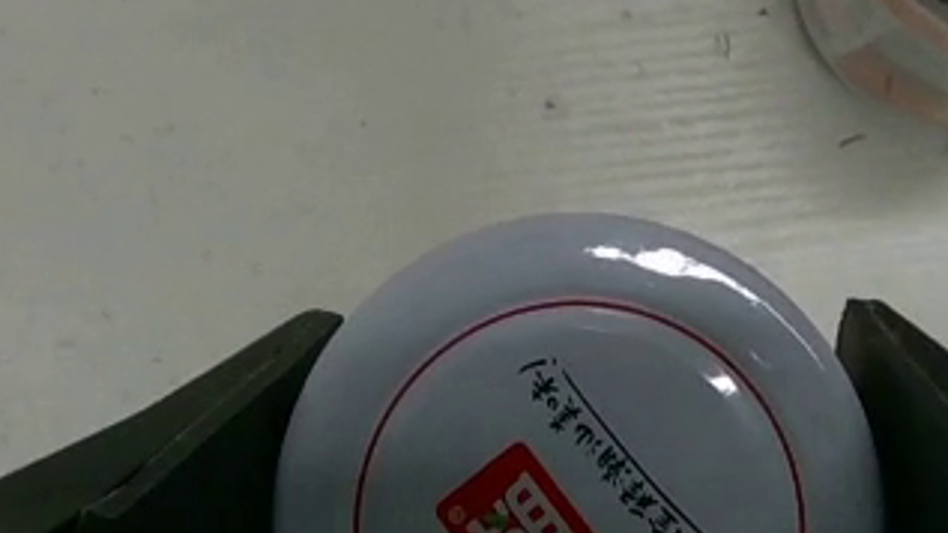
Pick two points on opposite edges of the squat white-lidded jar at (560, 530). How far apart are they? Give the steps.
Real size ≈ 5.8 cm
Opposite edges: (276, 530), (880, 530)
Size in the image = 880 - 276 = 604 px
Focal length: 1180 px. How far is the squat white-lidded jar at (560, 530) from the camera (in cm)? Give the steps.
Distance from the camera = focal length · real size / size in the image = 1180 · 5.8 / 604 = 11.3 cm
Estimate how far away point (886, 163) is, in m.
0.212
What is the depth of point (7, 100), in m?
0.222
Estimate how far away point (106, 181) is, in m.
0.219
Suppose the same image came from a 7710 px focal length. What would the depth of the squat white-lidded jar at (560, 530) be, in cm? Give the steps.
Distance from the camera = focal length · real size / size in the image = 7710 · 5.8 / 604 = 74.0 cm
